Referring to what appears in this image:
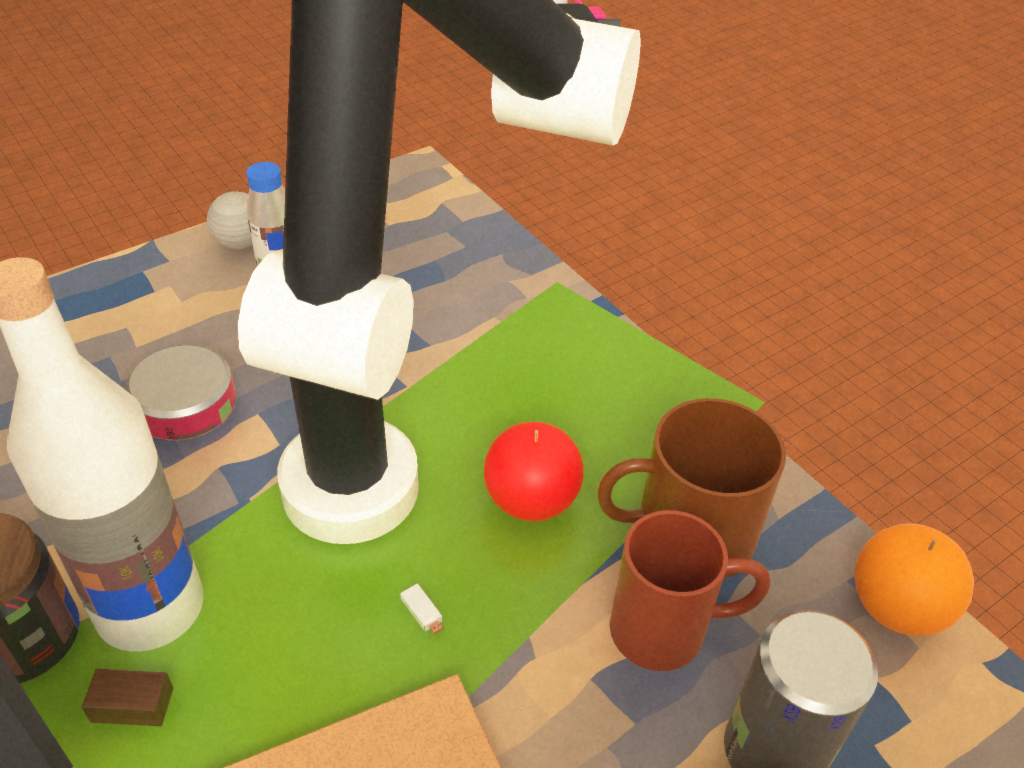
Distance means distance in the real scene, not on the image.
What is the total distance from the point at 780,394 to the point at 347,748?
61.62 inches

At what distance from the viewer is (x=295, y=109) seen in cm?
58.2

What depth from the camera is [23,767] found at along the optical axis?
0.47m

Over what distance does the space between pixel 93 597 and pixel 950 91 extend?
2.95m

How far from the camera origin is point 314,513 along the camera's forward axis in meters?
0.73

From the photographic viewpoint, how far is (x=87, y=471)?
1.826 ft

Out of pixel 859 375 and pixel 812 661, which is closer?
pixel 812 661

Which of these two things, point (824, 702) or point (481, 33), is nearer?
point (824, 702)

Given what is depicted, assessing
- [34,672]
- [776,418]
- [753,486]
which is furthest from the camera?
[776,418]

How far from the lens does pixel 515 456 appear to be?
28.89 inches

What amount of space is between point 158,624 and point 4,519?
12.0 cm

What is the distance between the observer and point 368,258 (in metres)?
0.62

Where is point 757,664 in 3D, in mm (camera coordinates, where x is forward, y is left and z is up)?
(573, -141, -161)

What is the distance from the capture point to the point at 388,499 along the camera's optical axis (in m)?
0.74

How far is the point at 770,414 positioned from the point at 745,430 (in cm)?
129.5

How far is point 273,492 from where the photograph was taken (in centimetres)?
78.7

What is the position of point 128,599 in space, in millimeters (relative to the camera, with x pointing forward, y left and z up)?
(643, 247, -139)

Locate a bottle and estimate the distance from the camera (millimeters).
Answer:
(94, 475), 560 millimeters
